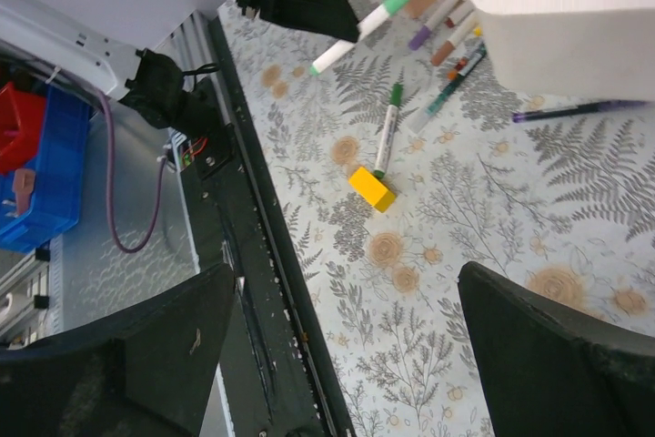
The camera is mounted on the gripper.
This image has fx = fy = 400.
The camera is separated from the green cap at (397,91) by 49 cm.
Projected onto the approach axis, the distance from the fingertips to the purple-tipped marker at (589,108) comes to 24 cm.
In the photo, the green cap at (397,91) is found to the right of the gripper.
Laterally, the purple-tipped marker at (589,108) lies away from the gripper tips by 23 cm to the right.
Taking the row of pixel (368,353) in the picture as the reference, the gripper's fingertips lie above it.
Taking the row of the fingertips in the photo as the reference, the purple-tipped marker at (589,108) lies above it.
